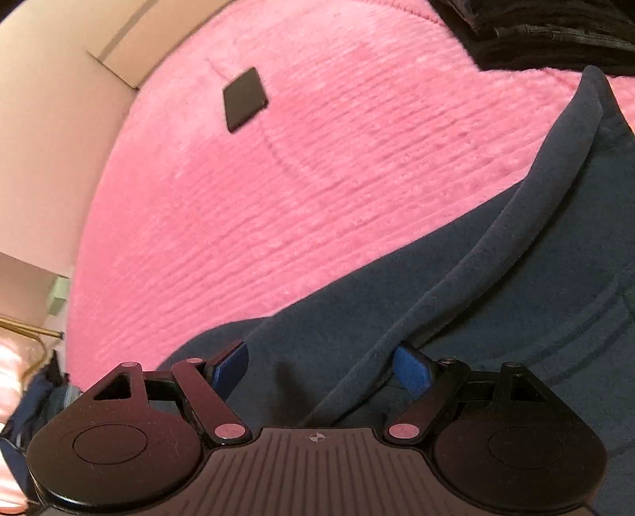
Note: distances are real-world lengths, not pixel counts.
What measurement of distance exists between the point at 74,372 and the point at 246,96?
0.697 metres

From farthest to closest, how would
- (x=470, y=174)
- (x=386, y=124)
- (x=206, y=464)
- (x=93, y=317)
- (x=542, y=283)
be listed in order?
(x=93, y=317) > (x=386, y=124) > (x=470, y=174) > (x=542, y=283) > (x=206, y=464)

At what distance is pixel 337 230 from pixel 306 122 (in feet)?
0.479

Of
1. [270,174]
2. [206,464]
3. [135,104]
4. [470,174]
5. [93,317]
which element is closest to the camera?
[206,464]

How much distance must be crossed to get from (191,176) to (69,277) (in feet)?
2.396

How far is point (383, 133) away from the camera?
0.236m

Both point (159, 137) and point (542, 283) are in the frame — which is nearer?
point (542, 283)

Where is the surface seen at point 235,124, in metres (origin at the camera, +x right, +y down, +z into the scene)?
(-0.108, -0.203, 0.372)

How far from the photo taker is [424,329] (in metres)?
0.126

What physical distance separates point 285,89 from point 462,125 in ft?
0.809

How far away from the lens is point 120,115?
3.582 ft

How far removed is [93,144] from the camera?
922 mm

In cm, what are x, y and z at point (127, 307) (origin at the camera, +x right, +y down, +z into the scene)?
(-27.9, 5.9, 38.4)

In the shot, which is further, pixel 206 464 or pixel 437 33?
pixel 437 33

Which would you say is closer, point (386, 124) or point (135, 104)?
point (386, 124)

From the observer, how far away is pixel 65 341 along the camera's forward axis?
0.589m

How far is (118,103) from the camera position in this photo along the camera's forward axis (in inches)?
42.77

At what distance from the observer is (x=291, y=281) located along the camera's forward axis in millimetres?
236

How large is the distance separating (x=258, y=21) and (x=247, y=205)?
0.611m

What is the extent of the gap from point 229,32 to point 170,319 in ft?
2.652

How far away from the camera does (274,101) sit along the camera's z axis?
344 mm

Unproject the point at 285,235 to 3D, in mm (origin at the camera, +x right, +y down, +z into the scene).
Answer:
(-23, -29, 254)

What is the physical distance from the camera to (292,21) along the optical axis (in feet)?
1.430
